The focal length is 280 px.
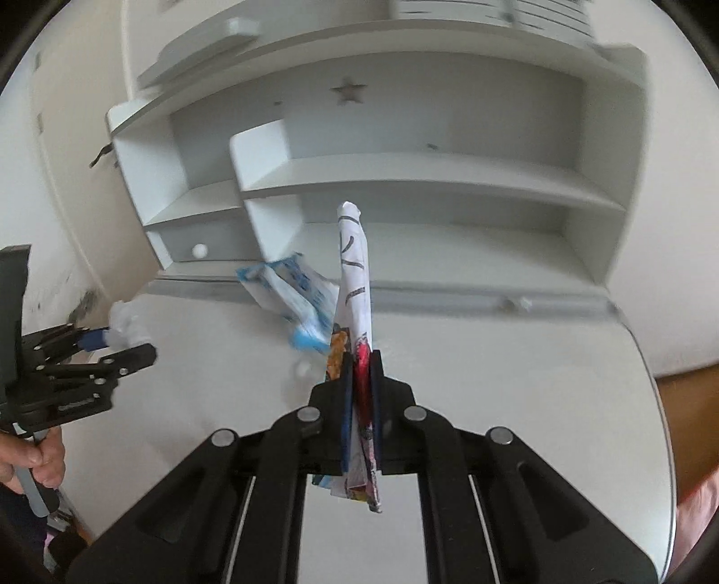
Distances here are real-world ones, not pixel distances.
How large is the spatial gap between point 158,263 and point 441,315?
482 millimetres

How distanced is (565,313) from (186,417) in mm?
405

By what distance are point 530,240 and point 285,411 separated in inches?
15.66

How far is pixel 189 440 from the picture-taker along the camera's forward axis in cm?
18.5

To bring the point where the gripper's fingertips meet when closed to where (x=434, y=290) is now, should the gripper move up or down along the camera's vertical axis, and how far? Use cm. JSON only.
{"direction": "up", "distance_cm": 4.2}

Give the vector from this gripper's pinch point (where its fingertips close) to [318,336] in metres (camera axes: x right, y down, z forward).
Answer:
(-0.036, -0.003, 0.092)

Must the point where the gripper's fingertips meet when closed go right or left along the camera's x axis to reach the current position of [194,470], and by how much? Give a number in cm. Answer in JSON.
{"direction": "left", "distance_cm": 4.3}

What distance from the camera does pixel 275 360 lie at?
9.84 inches

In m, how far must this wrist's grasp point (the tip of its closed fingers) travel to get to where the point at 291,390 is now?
0.121

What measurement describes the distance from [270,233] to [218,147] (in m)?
0.213

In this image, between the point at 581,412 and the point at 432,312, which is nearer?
the point at 581,412

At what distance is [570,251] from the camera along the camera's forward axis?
32.9 cm

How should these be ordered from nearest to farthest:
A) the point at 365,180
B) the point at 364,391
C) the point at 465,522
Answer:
the point at 465,522 < the point at 364,391 < the point at 365,180

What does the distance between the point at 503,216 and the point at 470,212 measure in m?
0.056

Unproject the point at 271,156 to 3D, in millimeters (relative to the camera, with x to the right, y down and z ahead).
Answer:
(-132, -204, 353)

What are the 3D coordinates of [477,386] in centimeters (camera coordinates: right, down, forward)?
(9.7, 7.5, 20.6)

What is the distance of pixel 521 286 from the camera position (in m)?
0.287

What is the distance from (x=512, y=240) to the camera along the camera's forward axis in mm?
361

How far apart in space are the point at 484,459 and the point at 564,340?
0.235 m

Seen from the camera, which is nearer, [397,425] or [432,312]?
[397,425]

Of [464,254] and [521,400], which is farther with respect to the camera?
[464,254]

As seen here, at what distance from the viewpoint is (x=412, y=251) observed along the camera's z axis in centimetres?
35.9

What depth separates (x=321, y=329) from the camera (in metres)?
0.226

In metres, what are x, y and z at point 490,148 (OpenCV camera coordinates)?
(0.185, -0.210, 0.321)

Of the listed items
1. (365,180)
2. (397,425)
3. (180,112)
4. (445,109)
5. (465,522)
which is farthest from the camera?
(180,112)

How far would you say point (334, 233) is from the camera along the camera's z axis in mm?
422

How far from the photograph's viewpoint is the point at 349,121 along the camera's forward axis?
33.9 cm
